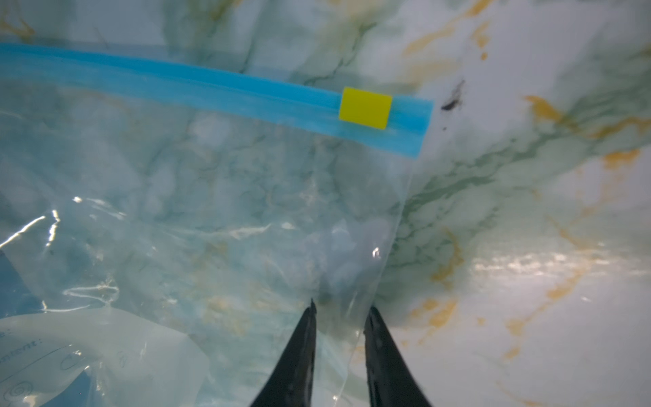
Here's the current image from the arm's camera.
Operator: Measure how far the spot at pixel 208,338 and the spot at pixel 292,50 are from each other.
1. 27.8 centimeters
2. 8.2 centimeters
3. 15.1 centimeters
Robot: 3. 15.1 centimeters
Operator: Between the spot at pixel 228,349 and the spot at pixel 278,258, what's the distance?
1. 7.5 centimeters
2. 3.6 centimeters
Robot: 1. 7.5 centimeters
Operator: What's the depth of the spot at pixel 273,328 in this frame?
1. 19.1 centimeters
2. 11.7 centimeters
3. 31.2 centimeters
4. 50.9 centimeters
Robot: 2. 11.7 centimeters
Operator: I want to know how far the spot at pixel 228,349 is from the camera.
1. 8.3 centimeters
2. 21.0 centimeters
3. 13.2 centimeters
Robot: 3. 13.2 centimeters
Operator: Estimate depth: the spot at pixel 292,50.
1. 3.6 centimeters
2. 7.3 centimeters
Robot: 2. 7.3 centimeters
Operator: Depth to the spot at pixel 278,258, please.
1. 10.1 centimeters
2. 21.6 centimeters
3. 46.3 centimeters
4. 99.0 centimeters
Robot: 1. 10.1 centimeters
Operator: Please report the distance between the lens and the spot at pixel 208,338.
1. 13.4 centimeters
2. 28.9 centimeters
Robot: 1. 13.4 centimeters
